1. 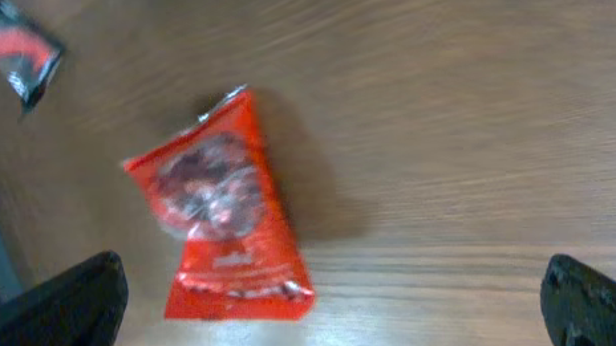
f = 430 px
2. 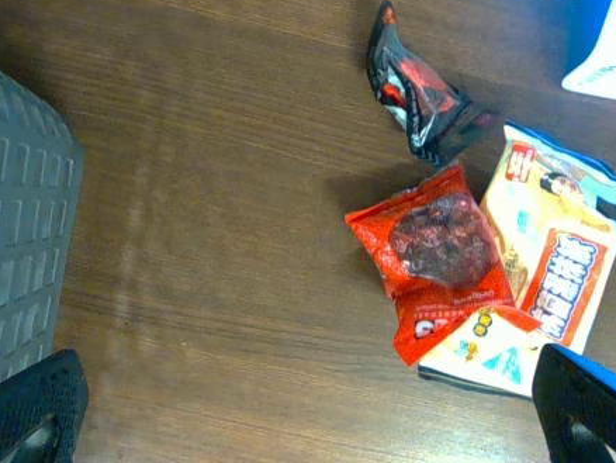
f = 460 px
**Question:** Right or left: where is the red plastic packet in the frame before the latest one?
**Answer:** left

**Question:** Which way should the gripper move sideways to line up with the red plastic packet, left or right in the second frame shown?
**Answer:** right

